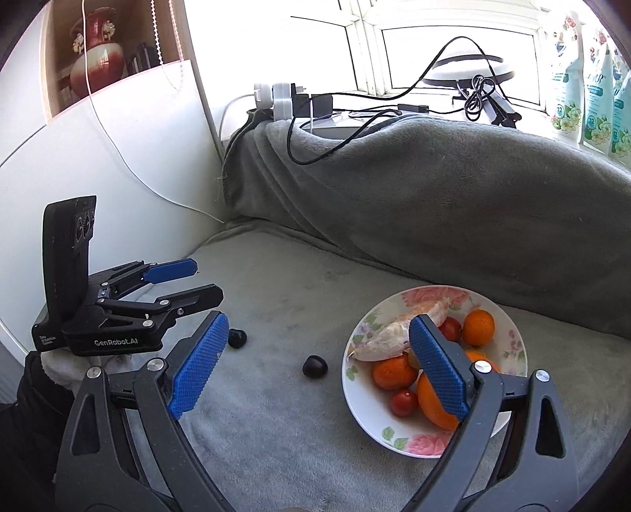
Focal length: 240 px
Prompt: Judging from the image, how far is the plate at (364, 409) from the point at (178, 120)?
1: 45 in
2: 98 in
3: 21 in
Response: 3

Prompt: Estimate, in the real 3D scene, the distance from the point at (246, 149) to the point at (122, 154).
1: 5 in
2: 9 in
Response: 2

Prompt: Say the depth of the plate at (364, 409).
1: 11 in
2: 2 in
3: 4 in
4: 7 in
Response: 4

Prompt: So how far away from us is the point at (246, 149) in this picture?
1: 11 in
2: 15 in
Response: 2

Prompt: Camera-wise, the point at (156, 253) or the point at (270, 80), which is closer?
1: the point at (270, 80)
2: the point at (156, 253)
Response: 1

